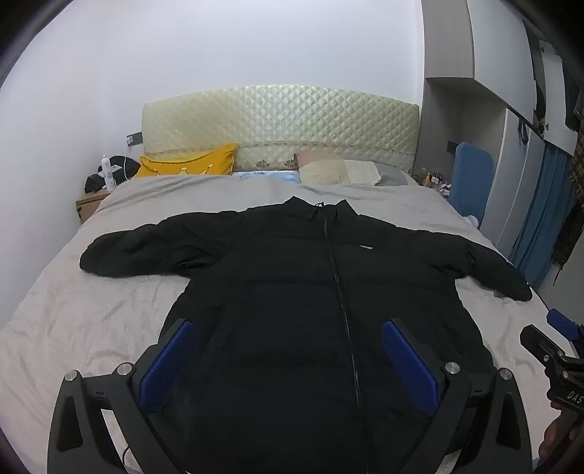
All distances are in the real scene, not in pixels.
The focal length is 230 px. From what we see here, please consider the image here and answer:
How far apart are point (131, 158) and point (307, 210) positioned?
4.777 ft

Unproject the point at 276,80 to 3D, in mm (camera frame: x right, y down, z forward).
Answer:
(-82, -1031, 1028)

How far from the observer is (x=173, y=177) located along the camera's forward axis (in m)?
0.930

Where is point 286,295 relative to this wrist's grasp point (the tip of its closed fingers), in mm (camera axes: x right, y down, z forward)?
(-6, 36, 255)

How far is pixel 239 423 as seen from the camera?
0.677 ft

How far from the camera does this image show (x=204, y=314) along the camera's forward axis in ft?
1.155

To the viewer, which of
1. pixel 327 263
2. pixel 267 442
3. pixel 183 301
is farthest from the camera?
pixel 327 263

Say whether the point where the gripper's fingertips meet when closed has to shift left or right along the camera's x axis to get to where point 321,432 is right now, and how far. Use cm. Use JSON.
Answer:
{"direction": "right", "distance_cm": 3.6}

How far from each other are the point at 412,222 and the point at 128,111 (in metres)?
1.826

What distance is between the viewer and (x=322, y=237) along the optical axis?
22.27 inches

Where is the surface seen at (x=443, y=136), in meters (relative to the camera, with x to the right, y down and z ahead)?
(1.080, -0.837, 1.152)

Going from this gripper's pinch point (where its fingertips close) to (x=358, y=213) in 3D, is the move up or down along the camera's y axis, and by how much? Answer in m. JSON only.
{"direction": "up", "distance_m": 0.176}

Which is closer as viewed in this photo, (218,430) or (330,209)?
(218,430)

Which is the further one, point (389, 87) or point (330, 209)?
point (389, 87)

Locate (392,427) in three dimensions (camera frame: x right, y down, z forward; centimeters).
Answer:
(12.6, 21.4, 19.5)

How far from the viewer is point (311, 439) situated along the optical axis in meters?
0.194

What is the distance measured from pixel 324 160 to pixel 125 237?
960 millimetres

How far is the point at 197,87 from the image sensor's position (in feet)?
3.310

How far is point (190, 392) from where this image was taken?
9.19 inches

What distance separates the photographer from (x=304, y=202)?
0.697 m

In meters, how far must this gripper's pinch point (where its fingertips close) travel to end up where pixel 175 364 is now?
0.072

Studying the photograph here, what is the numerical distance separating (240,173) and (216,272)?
923 mm

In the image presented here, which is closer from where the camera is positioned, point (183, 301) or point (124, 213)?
point (183, 301)

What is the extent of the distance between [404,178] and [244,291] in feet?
3.403

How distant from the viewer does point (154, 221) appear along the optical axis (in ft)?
2.263

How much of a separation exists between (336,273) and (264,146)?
1037mm

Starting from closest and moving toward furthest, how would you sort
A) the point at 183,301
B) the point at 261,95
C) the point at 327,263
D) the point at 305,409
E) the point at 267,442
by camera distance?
1. the point at 267,442
2. the point at 305,409
3. the point at 183,301
4. the point at 327,263
5. the point at 261,95
